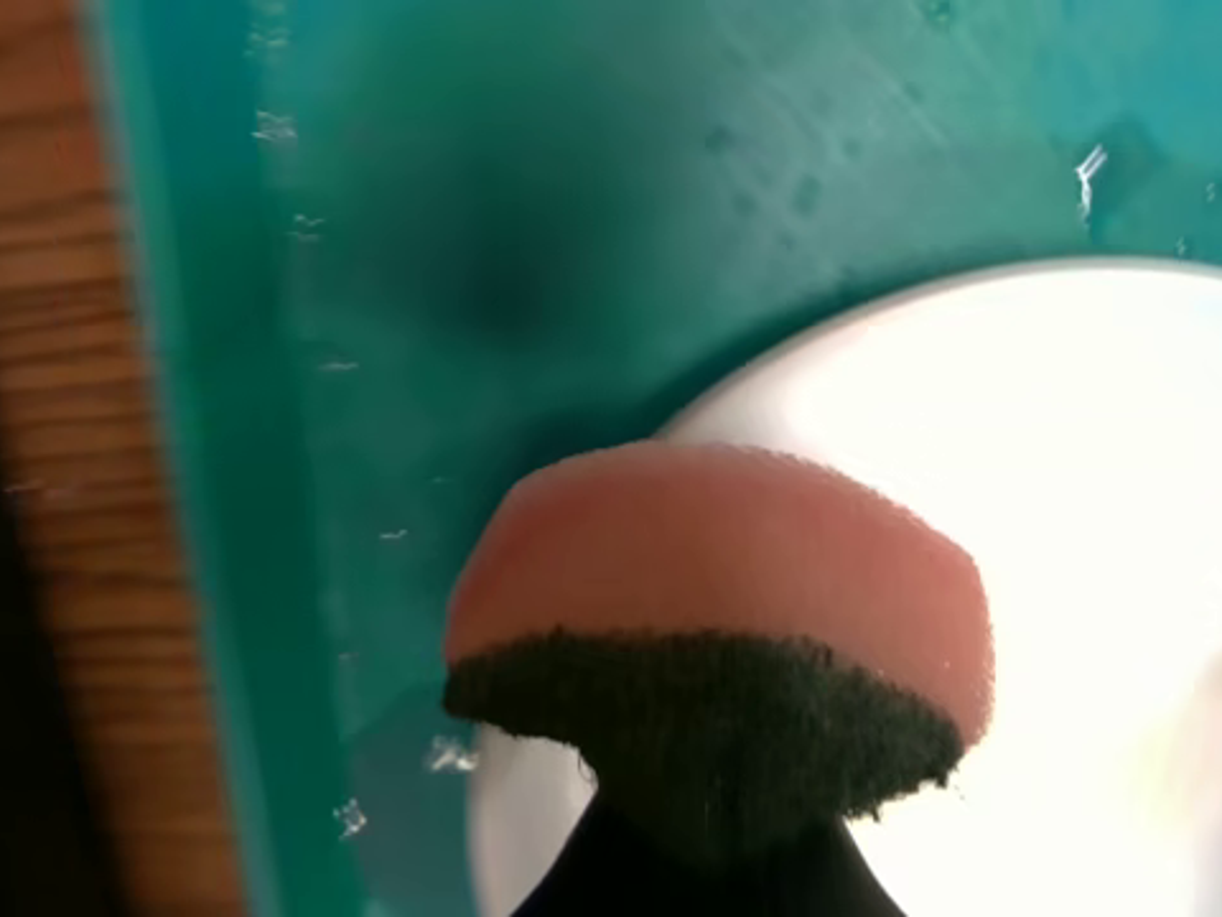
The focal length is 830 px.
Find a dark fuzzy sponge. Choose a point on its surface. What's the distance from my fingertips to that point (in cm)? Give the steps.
Where the fingertips would meet: pixel (700, 753), depth ~ 9.5 cm
Dark fuzzy sponge: pixel (747, 739), depth ~ 6.8 cm
Ahead = object depth - fingertip depth = 6.8 - 9.5 = -2.7 cm
Right of the fingertips ~ 0.4 cm
Down from the fingertips ~ -1.1 cm
Distance = sqrt(ahead**2 + right**2 + down**2) = sqrt((-2.7)**2 + 0.4**2 + (-1.1)**2) = 2.9 cm
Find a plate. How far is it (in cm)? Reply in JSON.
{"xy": [1218, 482], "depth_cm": 14.6}
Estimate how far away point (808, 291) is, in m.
0.134
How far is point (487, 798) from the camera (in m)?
0.153
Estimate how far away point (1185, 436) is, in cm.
14.3
